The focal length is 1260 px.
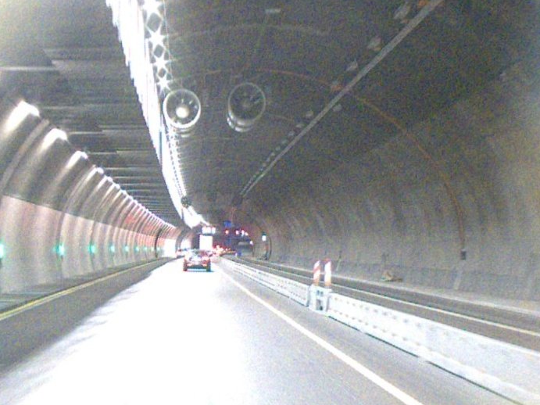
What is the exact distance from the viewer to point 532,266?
39.7m

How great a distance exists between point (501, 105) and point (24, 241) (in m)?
18.9

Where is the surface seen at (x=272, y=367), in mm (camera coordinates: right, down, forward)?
(31, 2027, 16242)

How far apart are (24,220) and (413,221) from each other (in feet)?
70.4

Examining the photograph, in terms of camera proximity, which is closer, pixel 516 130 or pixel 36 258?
pixel 516 130

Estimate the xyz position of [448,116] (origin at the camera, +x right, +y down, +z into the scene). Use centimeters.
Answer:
(596, -275, 4273)

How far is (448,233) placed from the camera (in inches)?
2069

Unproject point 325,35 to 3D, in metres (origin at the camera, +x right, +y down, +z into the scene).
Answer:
(1.75, -5.02, 40.18)

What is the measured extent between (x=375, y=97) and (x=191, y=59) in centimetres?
741

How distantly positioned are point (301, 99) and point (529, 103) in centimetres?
2285

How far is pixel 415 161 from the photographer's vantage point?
173 feet

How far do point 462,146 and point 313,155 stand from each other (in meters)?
30.9

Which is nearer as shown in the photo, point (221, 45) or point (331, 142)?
point (221, 45)

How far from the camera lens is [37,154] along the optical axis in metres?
42.0

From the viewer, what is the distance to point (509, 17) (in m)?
29.8

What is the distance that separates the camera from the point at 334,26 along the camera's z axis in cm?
3872

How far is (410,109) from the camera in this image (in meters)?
46.2

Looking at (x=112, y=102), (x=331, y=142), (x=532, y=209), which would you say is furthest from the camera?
(x=331, y=142)

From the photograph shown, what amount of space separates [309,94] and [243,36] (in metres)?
12.7

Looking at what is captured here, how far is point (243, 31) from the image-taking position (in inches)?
1613

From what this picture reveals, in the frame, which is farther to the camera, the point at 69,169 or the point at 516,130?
the point at 69,169

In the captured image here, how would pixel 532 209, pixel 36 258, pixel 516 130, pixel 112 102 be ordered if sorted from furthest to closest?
1. pixel 36 258
2. pixel 532 209
3. pixel 516 130
4. pixel 112 102

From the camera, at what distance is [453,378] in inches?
597
